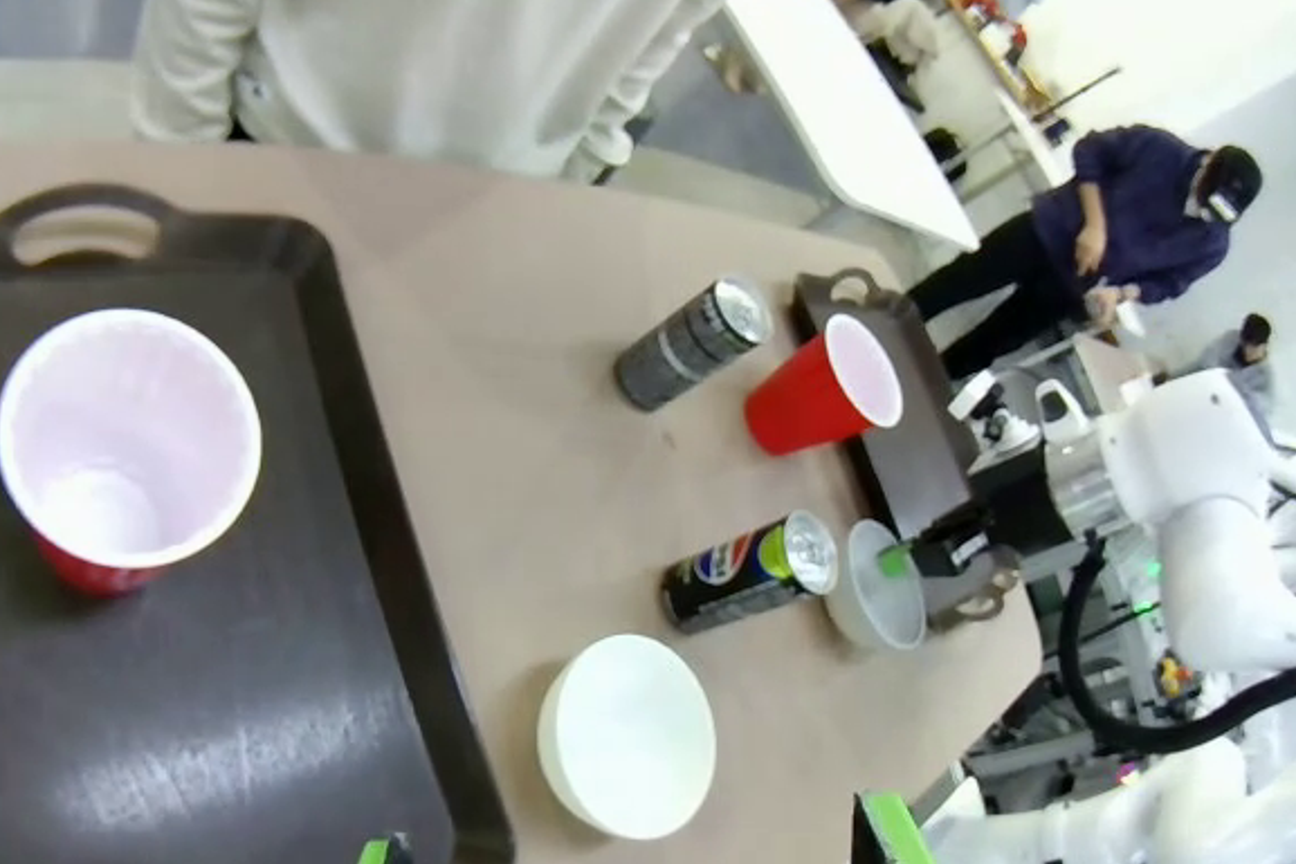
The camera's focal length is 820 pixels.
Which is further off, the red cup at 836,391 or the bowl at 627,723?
The red cup
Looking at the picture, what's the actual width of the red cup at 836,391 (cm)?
7.8 cm
